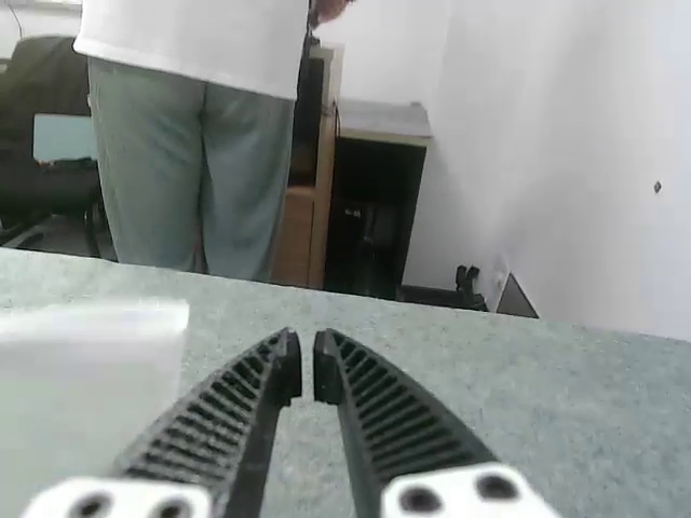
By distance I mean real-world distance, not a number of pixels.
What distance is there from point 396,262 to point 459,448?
1697 mm

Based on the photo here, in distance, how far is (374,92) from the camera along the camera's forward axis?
5.351 ft

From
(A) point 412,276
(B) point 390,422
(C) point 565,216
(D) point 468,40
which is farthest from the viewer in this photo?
(A) point 412,276

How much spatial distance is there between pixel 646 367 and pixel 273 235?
0.69m

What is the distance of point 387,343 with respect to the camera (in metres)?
0.50

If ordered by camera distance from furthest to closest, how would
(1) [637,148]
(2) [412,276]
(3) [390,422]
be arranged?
(2) [412,276], (1) [637,148], (3) [390,422]

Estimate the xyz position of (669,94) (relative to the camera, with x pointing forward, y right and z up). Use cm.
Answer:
(80.8, 54.5, 26.2)

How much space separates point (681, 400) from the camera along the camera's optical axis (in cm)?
46.7

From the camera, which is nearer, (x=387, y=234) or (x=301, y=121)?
(x=301, y=121)

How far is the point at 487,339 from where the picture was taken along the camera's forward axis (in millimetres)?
528

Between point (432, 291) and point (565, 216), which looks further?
point (432, 291)

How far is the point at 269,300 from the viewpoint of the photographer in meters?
0.55

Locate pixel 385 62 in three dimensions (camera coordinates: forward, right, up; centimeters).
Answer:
(158.6, 15.2, 61.7)

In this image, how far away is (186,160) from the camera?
864 millimetres

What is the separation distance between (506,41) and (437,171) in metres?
0.45

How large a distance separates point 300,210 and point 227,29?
57.4cm

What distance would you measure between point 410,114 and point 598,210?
2.491ft

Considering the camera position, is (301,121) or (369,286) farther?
(369,286)

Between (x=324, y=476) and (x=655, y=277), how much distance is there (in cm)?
74.6

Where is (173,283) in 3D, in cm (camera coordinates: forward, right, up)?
(56.4, -19.0, -3.4)

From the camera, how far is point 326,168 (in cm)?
126.1

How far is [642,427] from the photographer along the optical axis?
0.43 meters

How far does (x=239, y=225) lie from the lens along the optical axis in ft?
3.12
